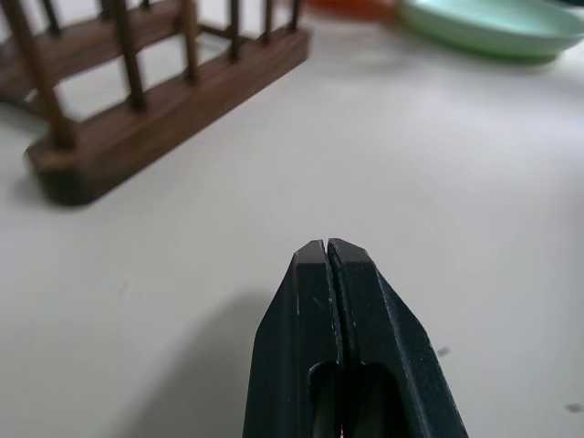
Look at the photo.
- Out of the surface at 317,61 and the surface at 16,37, which is closer in?
- the surface at 16,37
- From the camera, how far is the surface at 62,182?
- 12.6 cm
- What's the 3D distance the surface at 317,61 to the surface at 16,37?
- 19.9 cm
- distance the surface at 41,214 and the surface at 62,182
- 1.7 cm
- Which of these two is further from the camera: the surface at 352,52, the surface at 41,214?
- the surface at 352,52
- Camera-to-surface at 139,141 range?
- 14.8 cm
